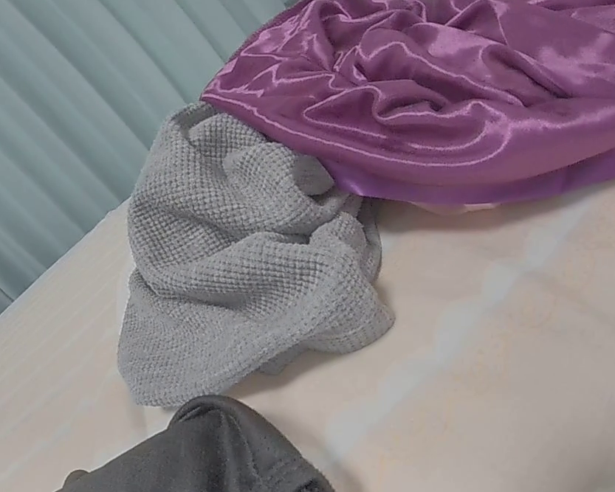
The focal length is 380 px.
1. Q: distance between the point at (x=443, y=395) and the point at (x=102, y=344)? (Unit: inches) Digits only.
11.0
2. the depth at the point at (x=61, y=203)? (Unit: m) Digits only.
1.192
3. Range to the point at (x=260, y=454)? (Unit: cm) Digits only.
11.3
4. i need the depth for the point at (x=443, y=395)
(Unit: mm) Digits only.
125
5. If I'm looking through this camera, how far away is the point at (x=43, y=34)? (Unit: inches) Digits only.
39.7
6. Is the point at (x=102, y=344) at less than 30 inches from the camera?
Yep.
